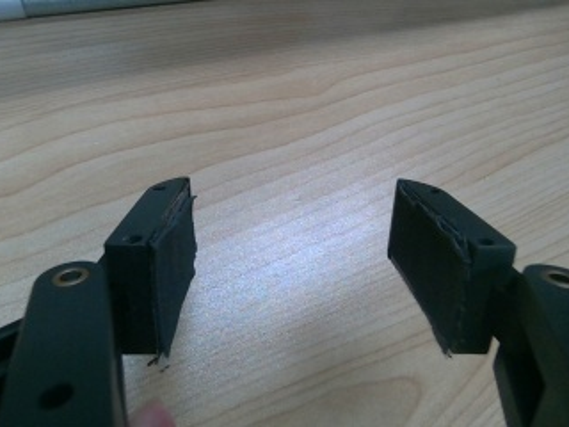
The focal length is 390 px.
What's the depth to pixel [342, 40]? Round it.
8 in
What's the range from the camera to pixel [27, 169]? Round it.
5 in
Please report the distance between the lens and pixel [324, 52]. Round it.
8 in
I need to know: is pixel [251, 223] nearer the camera than pixel [568, 225] is? Yes or no?
yes
From this vantage point, how far off is pixel [136, 25]? Round it.
7 in
Please tell me the depth of pixel [459, 171] as seen from the camera. Round it.
7 in
Quick check: how far is pixel [342, 40] from pixel [27, 169]? Round it.
7 in
